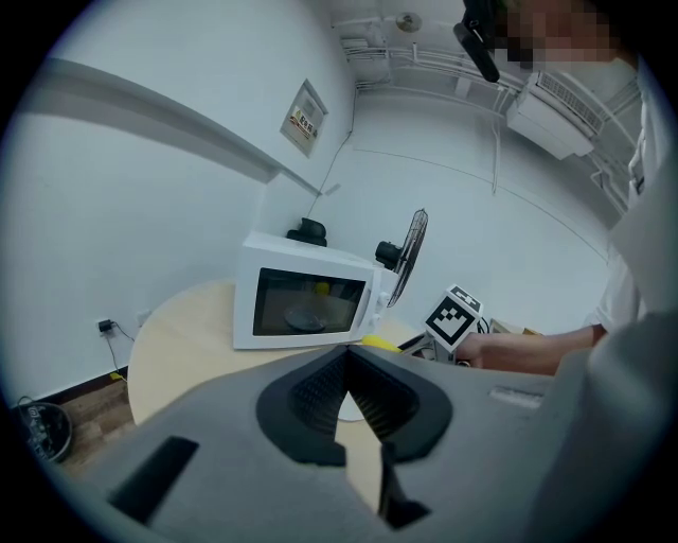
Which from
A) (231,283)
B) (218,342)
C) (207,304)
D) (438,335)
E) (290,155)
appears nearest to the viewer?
(438,335)

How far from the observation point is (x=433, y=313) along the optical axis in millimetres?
210

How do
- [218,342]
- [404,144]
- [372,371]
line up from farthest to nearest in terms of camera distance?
[404,144], [218,342], [372,371]

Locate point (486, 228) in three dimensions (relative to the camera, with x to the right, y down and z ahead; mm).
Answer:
(1479, -416, 1297)

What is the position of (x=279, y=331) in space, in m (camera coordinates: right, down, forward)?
(-0.154, 0.151, 0.357)

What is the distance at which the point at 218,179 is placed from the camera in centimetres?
78.7

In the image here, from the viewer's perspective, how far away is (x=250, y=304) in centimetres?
30.4

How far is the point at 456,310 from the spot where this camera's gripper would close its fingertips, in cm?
17.0

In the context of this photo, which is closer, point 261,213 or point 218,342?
point 218,342

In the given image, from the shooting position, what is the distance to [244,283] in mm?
285

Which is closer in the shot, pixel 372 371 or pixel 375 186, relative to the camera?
pixel 372 371

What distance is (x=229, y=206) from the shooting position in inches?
36.76

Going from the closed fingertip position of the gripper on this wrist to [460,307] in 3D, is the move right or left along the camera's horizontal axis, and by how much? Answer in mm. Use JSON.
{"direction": "right", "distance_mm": 154}

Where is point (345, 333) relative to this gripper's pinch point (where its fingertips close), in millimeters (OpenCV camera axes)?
(0, 142, 354)

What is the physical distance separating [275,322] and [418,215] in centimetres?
113.3

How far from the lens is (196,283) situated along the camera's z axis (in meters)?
0.857

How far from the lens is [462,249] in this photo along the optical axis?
4.592 feet

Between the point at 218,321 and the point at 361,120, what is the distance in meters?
2.404

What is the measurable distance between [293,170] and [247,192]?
42.6 cm

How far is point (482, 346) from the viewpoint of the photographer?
0.605ft

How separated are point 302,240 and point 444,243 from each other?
1.413 m

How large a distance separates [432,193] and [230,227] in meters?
1.853

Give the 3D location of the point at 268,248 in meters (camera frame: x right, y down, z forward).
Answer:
(-0.145, -0.039, 0.293)

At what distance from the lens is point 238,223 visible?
3.459 feet

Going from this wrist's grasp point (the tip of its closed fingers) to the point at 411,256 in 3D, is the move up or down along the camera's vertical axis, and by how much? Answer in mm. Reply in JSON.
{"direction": "up", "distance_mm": 149}

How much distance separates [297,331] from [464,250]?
5.637 feet
